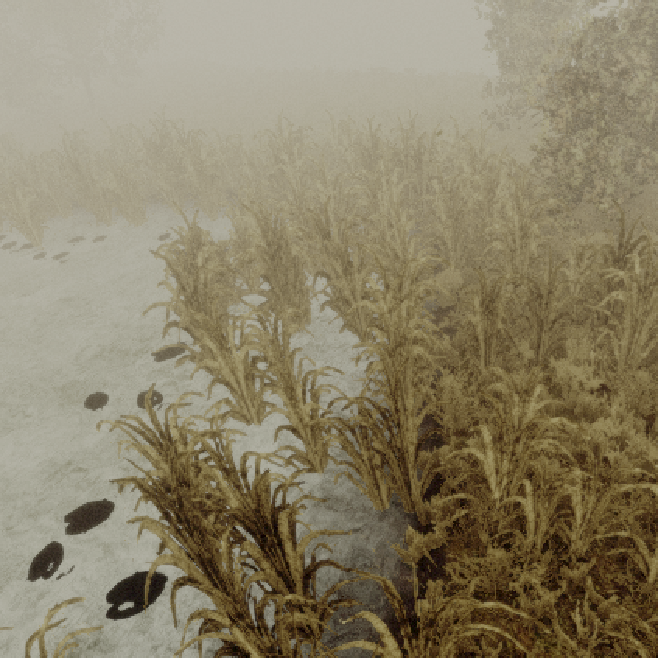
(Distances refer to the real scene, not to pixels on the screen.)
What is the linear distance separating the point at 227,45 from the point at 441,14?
98.5ft

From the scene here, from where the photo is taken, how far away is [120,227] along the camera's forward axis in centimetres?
1309

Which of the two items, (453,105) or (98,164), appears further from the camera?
(453,105)

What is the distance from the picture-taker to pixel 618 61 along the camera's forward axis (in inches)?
293

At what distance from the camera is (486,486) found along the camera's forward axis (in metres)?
3.89

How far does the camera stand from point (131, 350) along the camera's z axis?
8.30 meters

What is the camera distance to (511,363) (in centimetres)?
600

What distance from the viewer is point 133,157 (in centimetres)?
1493

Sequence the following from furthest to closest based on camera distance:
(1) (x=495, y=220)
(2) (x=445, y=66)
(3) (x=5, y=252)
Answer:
(2) (x=445, y=66), (3) (x=5, y=252), (1) (x=495, y=220)

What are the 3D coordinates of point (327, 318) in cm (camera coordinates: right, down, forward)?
(-1, -16, 812)

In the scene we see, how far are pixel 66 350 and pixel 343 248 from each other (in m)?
5.20

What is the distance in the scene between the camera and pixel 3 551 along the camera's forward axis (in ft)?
17.7

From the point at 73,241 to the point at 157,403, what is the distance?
7636mm

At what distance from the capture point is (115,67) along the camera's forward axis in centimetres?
3137

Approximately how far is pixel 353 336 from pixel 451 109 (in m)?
12.9

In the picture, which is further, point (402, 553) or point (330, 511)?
point (330, 511)

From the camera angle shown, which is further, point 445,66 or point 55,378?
point 445,66

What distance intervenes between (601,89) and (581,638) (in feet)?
25.4

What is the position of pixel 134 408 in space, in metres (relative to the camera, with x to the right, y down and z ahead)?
(-2.72, 1.13, 7.06)

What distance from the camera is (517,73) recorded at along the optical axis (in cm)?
1198

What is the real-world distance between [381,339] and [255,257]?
2.78 m

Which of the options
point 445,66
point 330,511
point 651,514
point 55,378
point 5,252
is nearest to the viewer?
point 651,514

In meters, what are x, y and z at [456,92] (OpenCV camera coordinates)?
(4.73, -8.64, 18.57)
